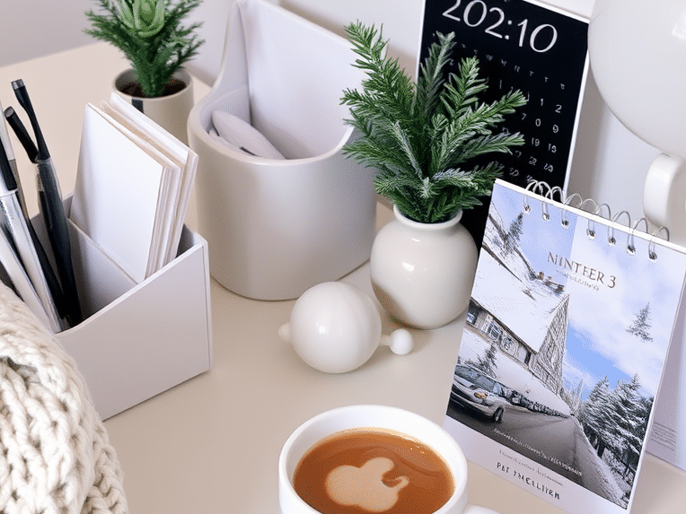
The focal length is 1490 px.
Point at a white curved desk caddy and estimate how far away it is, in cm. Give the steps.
Location: (289, 192)
Edge pixels: (276, 8), (286, 296)
Apparent span = √((286 − 276)² + (296 − 8)²) = 288 px
Actual span ≈ 17.2 cm
Distance from the camera = focal length × actual span / apparent span = 1490 × 17.2 / 288 = 89.0 cm
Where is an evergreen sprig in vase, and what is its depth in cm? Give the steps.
Location: (426, 170)
Edge pixels: (429, 328), (437, 34)
Apparent span = √((437 − 429)² + (328 − 34)²) = 294 px
Actual span ≈ 16.3 cm
Distance from the camera = focal length × actual span / apparent span = 1490 × 16.3 / 294 = 82.6 cm
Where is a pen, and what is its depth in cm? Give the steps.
Location: (53, 208)
Edge pixels: (23, 82), (77, 323)
Apparent span = √((77 − 23)² + (323 − 82)²) = 247 px
Actual span ≈ 13.6 cm
Distance from the camera = focal length × actual span / apparent span = 1490 × 13.6 / 247 = 82.0 cm
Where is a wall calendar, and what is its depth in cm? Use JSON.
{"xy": [514, 64], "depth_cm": 85.9}
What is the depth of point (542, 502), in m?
0.74
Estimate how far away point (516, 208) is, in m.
0.74
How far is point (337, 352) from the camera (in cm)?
80.8
